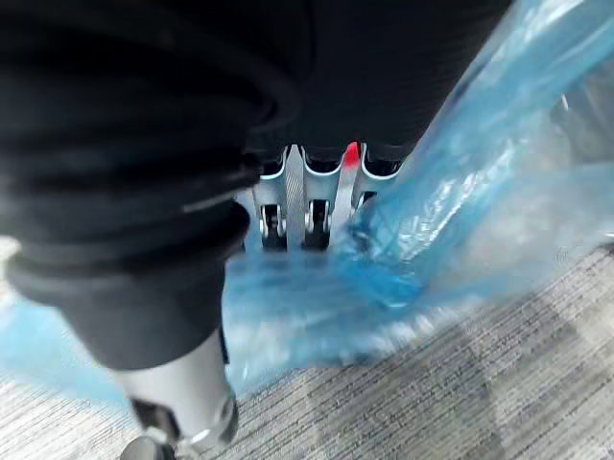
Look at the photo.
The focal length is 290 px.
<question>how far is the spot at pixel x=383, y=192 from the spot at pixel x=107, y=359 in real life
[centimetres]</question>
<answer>11.1 cm.</answer>
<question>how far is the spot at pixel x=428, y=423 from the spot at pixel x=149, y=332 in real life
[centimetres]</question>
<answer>30.7 cm.</answer>
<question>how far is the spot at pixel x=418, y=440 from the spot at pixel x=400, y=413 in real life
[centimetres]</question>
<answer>2.6 cm.</answer>
